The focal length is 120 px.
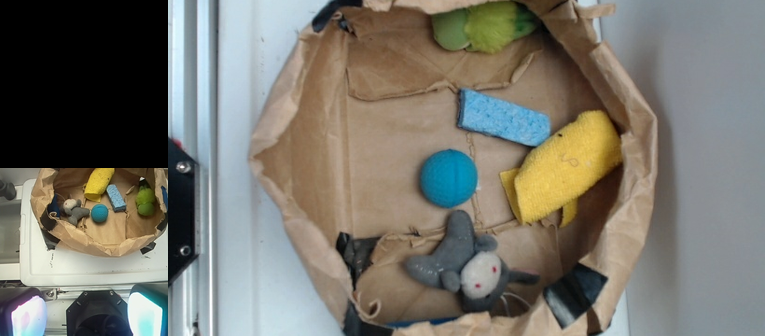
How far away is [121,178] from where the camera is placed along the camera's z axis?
0.30 metres

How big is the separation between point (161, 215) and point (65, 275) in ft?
0.78

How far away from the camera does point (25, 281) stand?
290 millimetres

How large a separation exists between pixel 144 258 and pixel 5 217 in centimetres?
45.7

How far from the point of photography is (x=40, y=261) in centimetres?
29.5

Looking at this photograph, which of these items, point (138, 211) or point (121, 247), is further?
point (138, 211)

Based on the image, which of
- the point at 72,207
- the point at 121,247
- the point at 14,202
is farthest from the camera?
the point at 14,202

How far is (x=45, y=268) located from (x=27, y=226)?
0.12m

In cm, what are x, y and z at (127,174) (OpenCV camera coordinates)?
(11.3, -19.9, 28.6)

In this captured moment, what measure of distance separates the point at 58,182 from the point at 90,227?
0.476 ft

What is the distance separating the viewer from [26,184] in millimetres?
317

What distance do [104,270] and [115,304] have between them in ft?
0.27

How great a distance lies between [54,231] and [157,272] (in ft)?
0.86

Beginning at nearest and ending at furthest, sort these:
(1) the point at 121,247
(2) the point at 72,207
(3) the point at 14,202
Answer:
(1) the point at 121,247 < (2) the point at 72,207 < (3) the point at 14,202

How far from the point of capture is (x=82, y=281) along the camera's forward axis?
286mm

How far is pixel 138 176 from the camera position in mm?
286

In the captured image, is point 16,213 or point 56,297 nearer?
point 56,297

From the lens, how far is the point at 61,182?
11.69 inches

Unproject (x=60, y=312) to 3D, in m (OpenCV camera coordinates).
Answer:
(-0.063, 0.160, 0.297)

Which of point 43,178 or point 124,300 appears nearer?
point 43,178

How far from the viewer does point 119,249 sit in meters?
0.17

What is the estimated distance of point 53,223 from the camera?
0.17 meters

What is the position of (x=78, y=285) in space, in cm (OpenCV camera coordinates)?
(-1.4, 8.3, 28.7)
